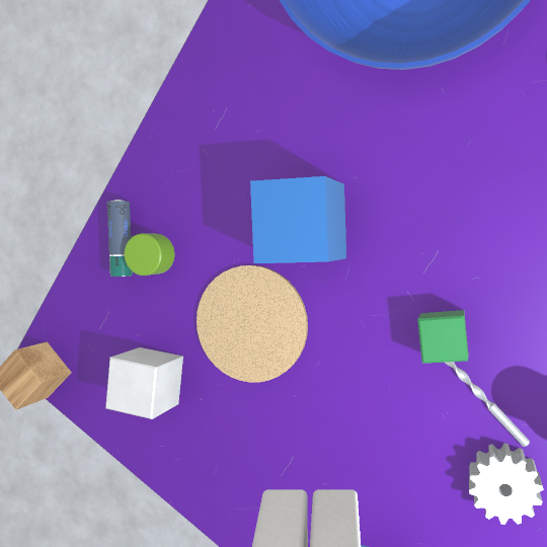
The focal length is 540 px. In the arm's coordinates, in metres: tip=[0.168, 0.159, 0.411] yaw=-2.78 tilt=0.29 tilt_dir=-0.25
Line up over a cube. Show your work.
Cube: at (443, 336)
Spot straight below the gripper: (429, 309)
Error right in the image ≈ 0.011 m
Error up in the image ≈ -0.015 m
Image right, in the arm's axes = (cos(yaw), sin(yaw)) = (cos(-2.78), sin(-2.78)) = (-0.935, -0.354)
Image up, in the arm's axes = (-sin(yaw), cos(yaw)) = (0.354, -0.935)
Move = error right × image right + error up × image up = 0.011 × (-0.935, -0.354) + (-0.015) × (0.354, -0.935) = (-0.016, 0.010) m
Goal = tip + move = (0.168, 0.159) + (-0.016, 0.010) = (0.152, 0.169) m
Distance to move = √((-0.016)² + 0.010²) = 0.019 m
Lined up to begin with (within 0.02 m)? 0.019 < 0.02, so yes
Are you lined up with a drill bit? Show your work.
Drill bit: at (491, 406)
Spot straight below the gripper: (429, 309)
Error right in the image ≈ 0.047 m
Error up in the image ≈ -0.071 m
Image right, in the arm's axes = (cos(yaw), sin(yaw)) = (cos(-2.78), sin(-2.78)) = (-0.935, -0.354)
Image up, in the arm's axes = (-sin(yaw), cos(yaw)) = (0.354, -0.935)
Move = error right × image right + error up × image up = 0.047 × (-0.935, -0.354) + (-0.071) × (0.354, -0.935) = (-0.069, 0.050) m
Goal = tip + move = (0.168, 0.159) + (-0.069, 0.050) = (0.099, 0.209) m
Distance to move = √((-0.069)² + 0.050²) = 0.085 m
Lined up (within 0.02 m)? 0.085 ≥ 0.02, so no
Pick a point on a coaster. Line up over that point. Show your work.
Coaster: at (251, 323)
Spot straight below the gripper: (429, 309)
Error right in the image ≈ -0.147 m
Error up in the image ≈ -0.016 m
Image right, in the arm's axes = (cos(yaw), sin(yaw)) = (cos(-2.78), sin(-2.78)) = (-0.935, -0.354)
Image up, in the arm's axes = (-sin(yaw), cos(yaw)) = (0.354, -0.935)
Move = error right × image right + error up × image up = -0.147 × (-0.935, -0.354) + (-0.016) × (0.354, -0.935) = (0.132, 0.067) m
Goal = tip + move = (0.168, 0.159) + (0.132, 0.067) = (0.300, 0.226) m
Distance to move = √(0.132² + 0.067²) = 0.148 m
Lined up to begin with (within 0.02 m)? 0.148 ≥ 0.02, so no
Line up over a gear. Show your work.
Gear: at (504, 483)
Spot straight below the gripper: (429, 309)
Error right in the image ≈ 0.057 m
Error up in the image ≈ -0.122 m
Image right, in the arm's axes = (cos(yaw), sin(yaw)) = (cos(-2.78), sin(-2.78)) = (-0.935, -0.354)
Image up, in the arm's axes = (-sin(yaw), cos(yaw)) = (0.354, -0.935)
Move = error right × image right + error up × image up = 0.057 × (-0.935, -0.354) + (-0.122) × (0.354, -0.935) = (-0.096, 0.094) m
Goal = tip + move = (0.168, 0.159) + (-0.096, 0.094) = (0.072, 0.253) m
Distance to move = √((-0.096)² + 0.094²) = 0.134 m
Lined up to begin with (within 0.02 m)? 0.134 ≥ 0.02, so no
